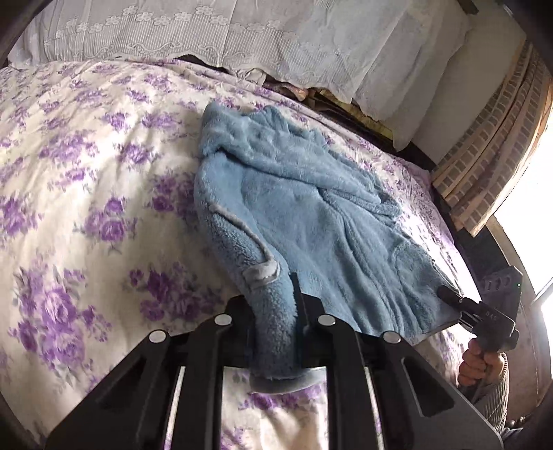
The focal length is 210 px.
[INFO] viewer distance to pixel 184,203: 17.9 centimeters.
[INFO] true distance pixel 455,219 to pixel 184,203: 92.9 centimeters.
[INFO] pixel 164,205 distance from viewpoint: 16.9 centimeters.
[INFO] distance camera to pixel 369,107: 64.7 centimeters.
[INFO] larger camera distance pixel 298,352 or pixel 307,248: Pixel 307,248.
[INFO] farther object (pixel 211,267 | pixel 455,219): Pixel 455,219.
